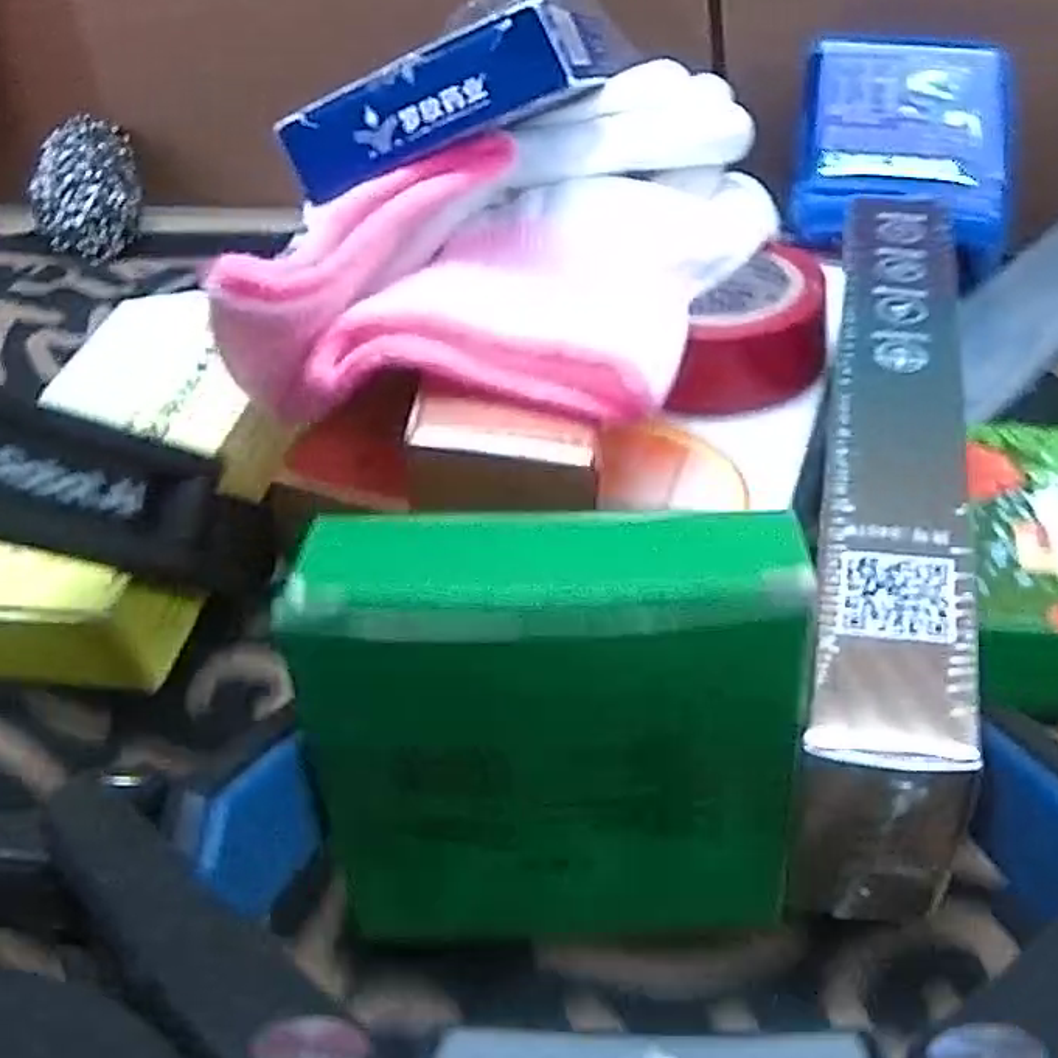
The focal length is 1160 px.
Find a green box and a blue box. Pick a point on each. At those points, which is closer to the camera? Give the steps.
Green box: at (552, 704), depth ≈ 11.0 cm
Blue box: at (435, 106), depth ≈ 20.2 cm
Comparison: 11.0 < 20.2
Closer to the camera: green box
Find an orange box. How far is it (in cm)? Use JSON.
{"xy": [505, 455], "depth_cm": 18.3}
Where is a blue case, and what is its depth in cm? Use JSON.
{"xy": [901, 129], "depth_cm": 27.6}
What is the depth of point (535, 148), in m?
0.22
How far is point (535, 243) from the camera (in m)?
0.22
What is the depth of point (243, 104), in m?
0.39
